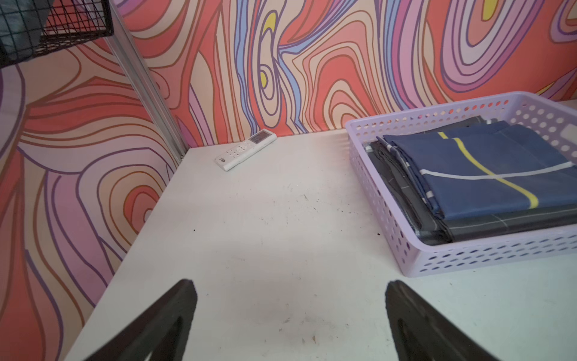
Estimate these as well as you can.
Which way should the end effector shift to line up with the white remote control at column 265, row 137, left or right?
left
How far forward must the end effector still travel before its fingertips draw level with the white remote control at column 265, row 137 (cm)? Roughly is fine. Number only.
44
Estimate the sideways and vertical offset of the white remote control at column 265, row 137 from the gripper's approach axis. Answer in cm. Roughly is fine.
left: 6; down: 6
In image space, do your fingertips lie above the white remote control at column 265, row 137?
no
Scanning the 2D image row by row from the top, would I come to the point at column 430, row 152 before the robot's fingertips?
yes
